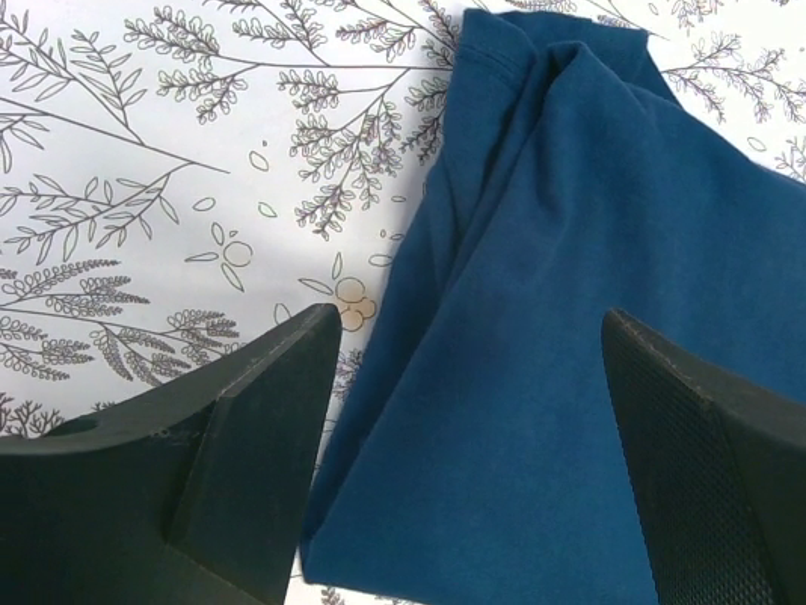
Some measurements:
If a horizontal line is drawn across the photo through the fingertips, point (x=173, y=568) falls below it.
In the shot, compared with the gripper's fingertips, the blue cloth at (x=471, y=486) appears lower.
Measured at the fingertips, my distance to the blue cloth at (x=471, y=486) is 0.064 meters.
